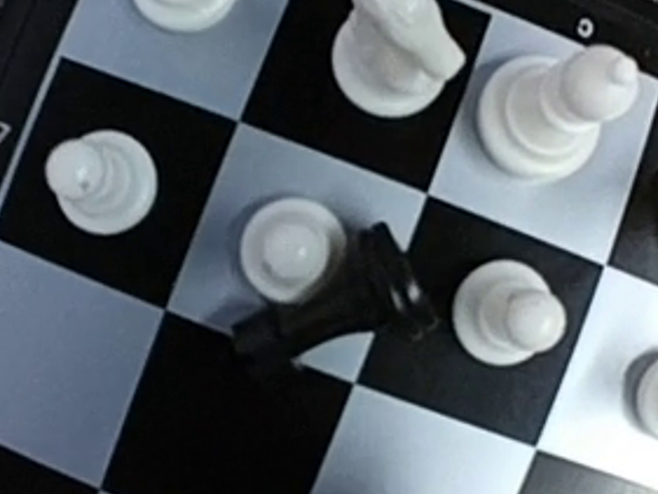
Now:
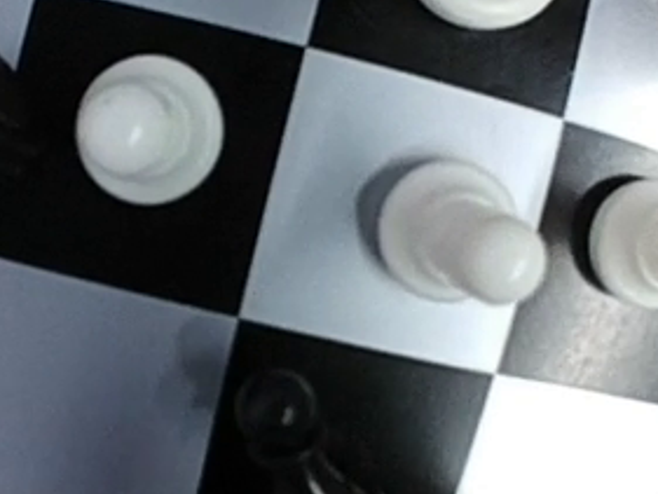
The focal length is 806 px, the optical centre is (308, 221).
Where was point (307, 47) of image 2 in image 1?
[606, 266]
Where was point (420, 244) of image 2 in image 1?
out of view
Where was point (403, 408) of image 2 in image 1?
out of view
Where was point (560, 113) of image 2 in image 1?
out of view
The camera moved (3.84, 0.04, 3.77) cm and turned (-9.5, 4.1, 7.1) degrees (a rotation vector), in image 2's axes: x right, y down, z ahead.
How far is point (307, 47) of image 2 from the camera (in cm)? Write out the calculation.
Same point in image 1: (606, 266)
Lens distortion: too large to triangulate
Depth ~ 8.8 cm
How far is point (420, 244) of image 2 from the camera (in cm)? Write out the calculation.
Same point in image 1: out of view, so can't triangulate
Depth ~ 8.4 cm
